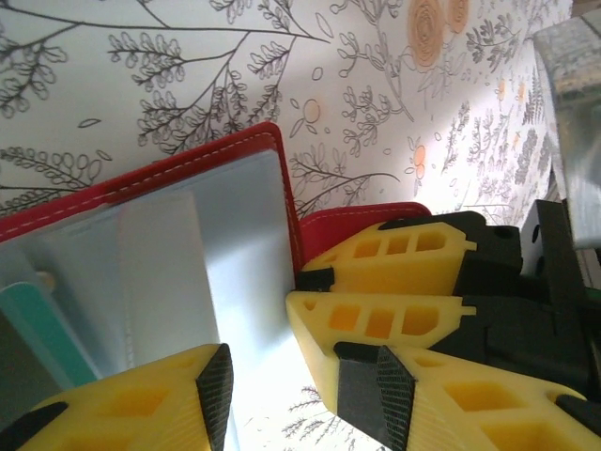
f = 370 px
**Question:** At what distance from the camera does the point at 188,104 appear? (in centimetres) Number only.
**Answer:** 10.2

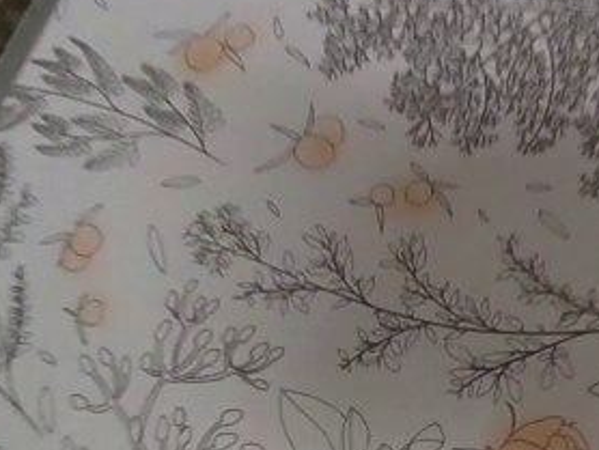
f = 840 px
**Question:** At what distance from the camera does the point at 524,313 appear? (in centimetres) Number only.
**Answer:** 18.2

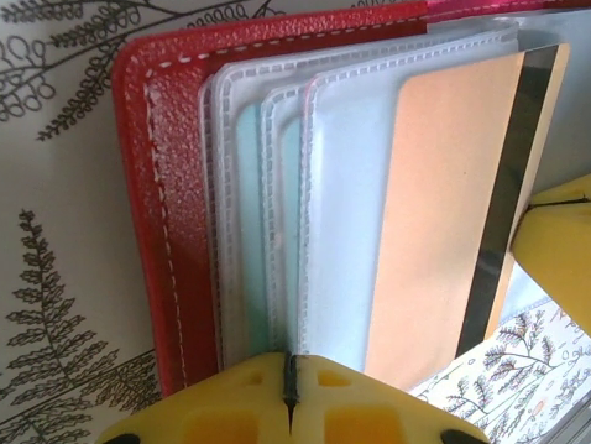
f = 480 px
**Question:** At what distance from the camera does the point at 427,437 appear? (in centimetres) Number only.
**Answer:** 6.3

